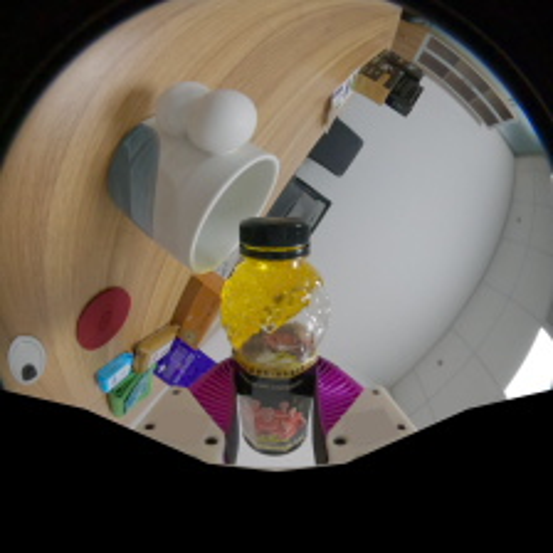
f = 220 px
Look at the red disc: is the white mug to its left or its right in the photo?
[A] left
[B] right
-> B
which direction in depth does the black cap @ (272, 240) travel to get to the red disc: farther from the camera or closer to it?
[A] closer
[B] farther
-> B
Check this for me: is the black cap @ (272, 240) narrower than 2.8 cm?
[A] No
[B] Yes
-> B
